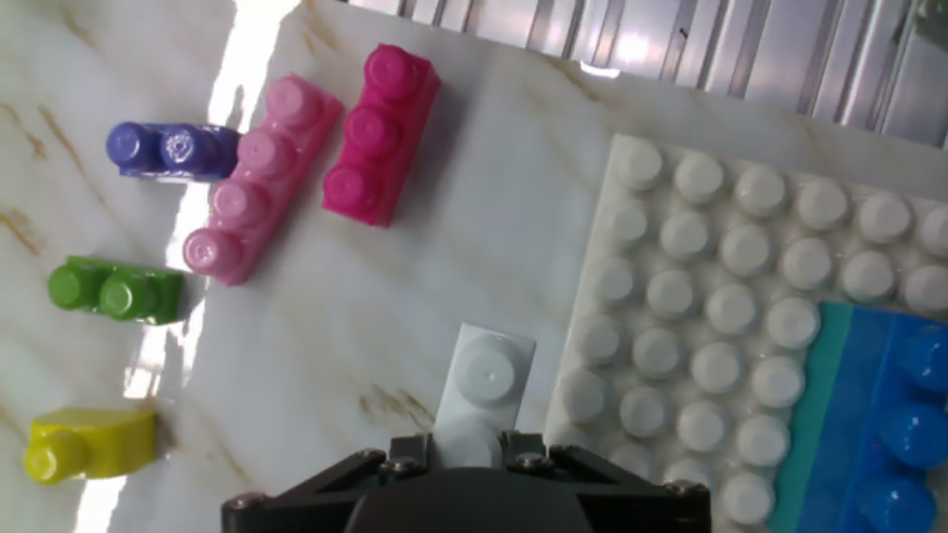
Measured along its longest side, the magenta brick seen at column 382, row 133 is about 89 mm.
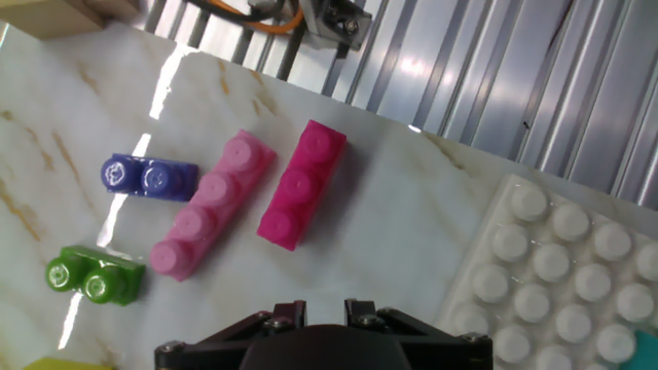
Measured along its longest side, the light pink brick seen at column 214, row 206 is about 121 mm.
